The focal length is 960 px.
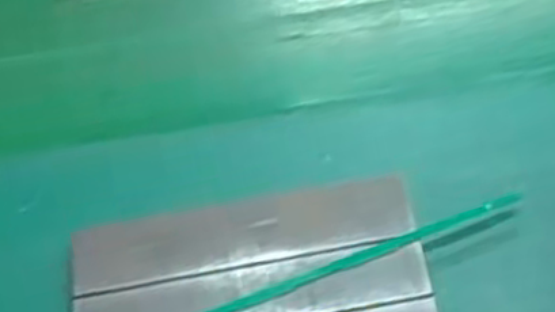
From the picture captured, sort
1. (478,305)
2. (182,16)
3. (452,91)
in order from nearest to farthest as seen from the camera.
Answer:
(478,305), (452,91), (182,16)

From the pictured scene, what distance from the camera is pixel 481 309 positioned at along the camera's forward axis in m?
0.401

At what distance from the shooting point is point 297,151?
0.460 metres

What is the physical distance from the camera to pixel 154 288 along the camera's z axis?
41.3 cm

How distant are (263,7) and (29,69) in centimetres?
12.8

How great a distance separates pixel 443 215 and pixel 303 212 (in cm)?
6.2

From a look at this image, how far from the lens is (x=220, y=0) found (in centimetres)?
54.0

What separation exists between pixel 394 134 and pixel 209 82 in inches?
4.11

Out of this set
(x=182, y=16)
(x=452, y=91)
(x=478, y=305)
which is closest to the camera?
(x=478, y=305)

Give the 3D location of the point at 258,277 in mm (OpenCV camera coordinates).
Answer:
(-8, 52, 412)

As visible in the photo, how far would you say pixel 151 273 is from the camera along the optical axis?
0.417m

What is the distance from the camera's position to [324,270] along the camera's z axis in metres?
0.409

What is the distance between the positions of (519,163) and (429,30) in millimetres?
100

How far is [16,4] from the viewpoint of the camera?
559mm

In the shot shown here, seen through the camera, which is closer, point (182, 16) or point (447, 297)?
point (447, 297)

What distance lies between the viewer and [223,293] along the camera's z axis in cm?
40.9

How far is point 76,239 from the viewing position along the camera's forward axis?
1.420ft

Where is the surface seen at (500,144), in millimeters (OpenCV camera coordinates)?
(106, -6, 452)

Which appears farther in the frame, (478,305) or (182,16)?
(182,16)

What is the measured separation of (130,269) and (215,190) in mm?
53

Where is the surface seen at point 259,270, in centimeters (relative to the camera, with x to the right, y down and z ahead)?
(-0.7, 4.9, 41.3)

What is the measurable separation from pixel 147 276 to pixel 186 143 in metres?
0.082
